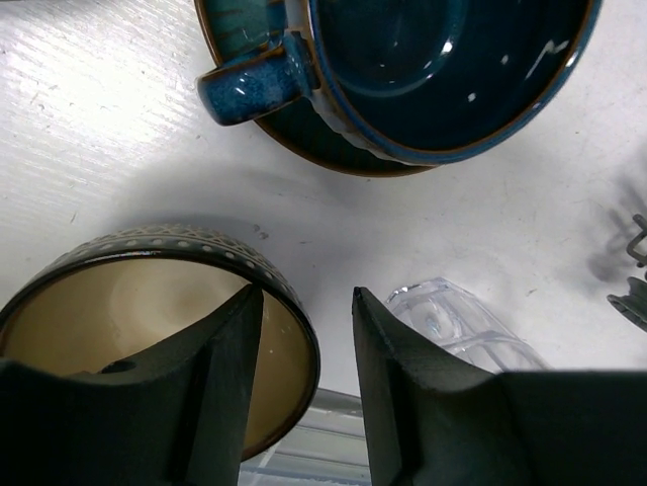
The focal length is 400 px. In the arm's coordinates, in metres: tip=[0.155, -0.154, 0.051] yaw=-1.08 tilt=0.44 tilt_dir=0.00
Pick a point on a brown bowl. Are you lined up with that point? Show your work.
Brown bowl: pixel (131, 304)
Going straight down, the gripper lands at: (289, 238)
Offset right in the picture: about -0.073 m
Offset up in the picture: about -0.021 m
Picture right, in the arm's axes = (cos(yaw), sin(yaw)) = (cos(-1.08), sin(-1.08)) = (0.471, -0.882)
Picture up, in the arm's axes = (-sin(yaw), cos(yaw)) = (0.882, 0.471)
Move = offset right * picture right + offset up * picture up = -0.073 * (0.471, -0.882) + (-0.021) * (0.882, 0.471) = (-0.053, 0.054) m
New position = tip + move = (0.155, -0.154) + (-0.053, 0.054) = (0.102, -0.100) m
Length of the move = sqrt((-0.053)^2 + 0.054^2) = 0.076 m
Lined up (within 0.02 m)? 0.076 >= 0.02, so no
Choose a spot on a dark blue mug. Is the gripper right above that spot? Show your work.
Dark blue mug: pixel (435, 62)
Going straight down, the gripper lands at: (289, 238)
Offset right in the picture: about 0.057 m
Offset up in the picture: about 0.077 m
Picture right, in the arm's axes = (cos(yaw), sin(yaw)) = (cos(-1.08), sin(-1.08)) = (0.471, -0.882)
Picture up, in the arm's axes = (-sin(yaw), cos(yaw)) = (0.882, 0.471)
Move = offset right * picture right + offset up * picture up = 0.057 * (0.471, -0.882) + 0.077 * (0.882, 0.471) = (0.095, -0.014) m
New position = tip + move = (0.155, -0.154) + (0.095, -0.014) = (0.250, -0.168) m
Length of the move = sqrt(0.095^2 + (-0.014)^2) = 0.096 m
Lined up (within 0.02 m)? 0.096 >= 0.02, so no
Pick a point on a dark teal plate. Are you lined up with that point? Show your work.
Dark teal plate: pixel (303, 142)
Going straight down, the gripper lands at: (289, 238)
Offset right in the picture: about 0.005 m
Offset up in the picture: about 0.050 m
Picture right, in the arm's axes = (cos(yaw), sin(yaw)) = (cos(-1.08), sin(-1.08)) = (0.471, -0.882)
Picture up, in the arm's axes = (-sin(yaw), cos(yaw)) = (0.882, 0.471)
Move = offset right * picture right + offset up * picture up = 0.005 * (0.471, -0.882) + 0.050 * (0.882, 0.471) = (0.046, 0.019) m
New position = tip + move = (0.155, -0.154) + (0.046, 0.019) = (0.201, -0.135) m
Length of the move = sqrt(0.046^2 + 0.019^2) = 0.050 m
Lined up (within 0.02 m)? 0.050 >= 0.02, so no
